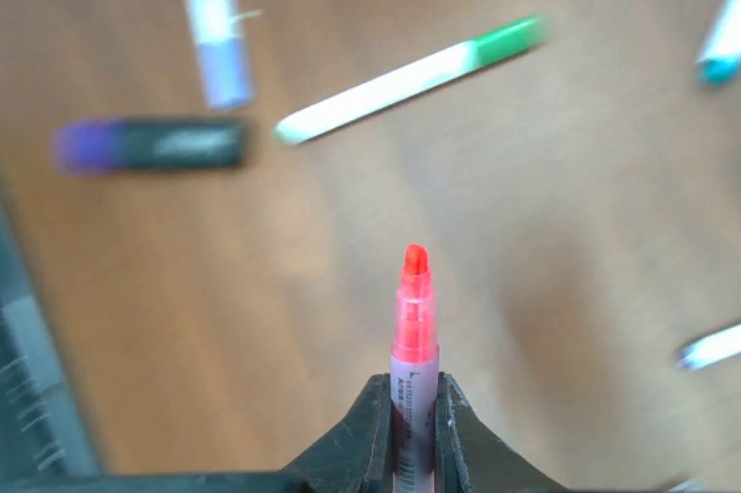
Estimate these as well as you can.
(1) Let's figure out how wide the small blue cap at column 225, row 68 is. In cm, please. Reply in plain English.
Solution: My estimate is 2.4 centimeters.
(2) Along whichever side is longest, how long is the green cap at column 522, row 35, in cm? Reply in plain English.
Solution: I'd guess 3.1 centimeters.
(3) How far away from the viewer does the small blue cap at column 225, row 68 sit, in cm? Reply in plain English.
Solution: 25.4 centimeters from the camera.
(4) distance camera the pen at column 413, row 349
In cm, please. Reply in plain English.
Solution: The depth is 10.9 centimeters.
